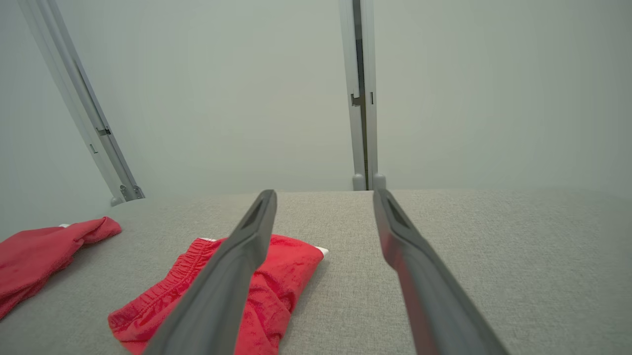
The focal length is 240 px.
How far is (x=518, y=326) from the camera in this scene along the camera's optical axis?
7.86 inches

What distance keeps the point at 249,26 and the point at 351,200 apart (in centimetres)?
61.8

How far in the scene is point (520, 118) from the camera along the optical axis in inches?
25.40

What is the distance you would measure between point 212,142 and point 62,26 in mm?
673

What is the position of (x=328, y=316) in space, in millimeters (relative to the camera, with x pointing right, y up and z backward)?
(11, -134, -234)

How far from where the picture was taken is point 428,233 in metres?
0.32

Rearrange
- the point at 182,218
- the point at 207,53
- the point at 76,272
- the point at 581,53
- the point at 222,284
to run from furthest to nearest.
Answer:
the point at 207,53, the point at 581,53, the point at 182,218, the point at 76,272, the point at 222,284

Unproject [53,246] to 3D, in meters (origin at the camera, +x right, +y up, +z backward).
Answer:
(-0.384, -0.101, -0.337)

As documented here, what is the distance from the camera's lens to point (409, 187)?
0.80 metres

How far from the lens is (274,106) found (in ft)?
2.60

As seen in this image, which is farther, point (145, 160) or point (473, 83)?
point (145, 160)

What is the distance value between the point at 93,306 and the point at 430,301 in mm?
396

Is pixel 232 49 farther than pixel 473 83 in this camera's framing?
Yes

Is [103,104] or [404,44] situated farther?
[103,104]

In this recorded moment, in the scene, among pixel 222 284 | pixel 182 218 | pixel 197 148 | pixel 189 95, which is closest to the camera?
pixel 222 284

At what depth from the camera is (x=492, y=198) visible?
1.244 ft

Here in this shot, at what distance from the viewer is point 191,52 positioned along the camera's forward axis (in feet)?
2.55

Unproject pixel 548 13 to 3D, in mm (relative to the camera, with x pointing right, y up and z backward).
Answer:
(545, 386, -541)

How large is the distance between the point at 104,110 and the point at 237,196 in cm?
86.3

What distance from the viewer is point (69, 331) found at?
25.9cm

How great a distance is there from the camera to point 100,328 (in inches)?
10.13

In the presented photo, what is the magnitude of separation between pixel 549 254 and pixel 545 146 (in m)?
0.57

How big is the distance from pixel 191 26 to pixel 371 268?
86.9 cm
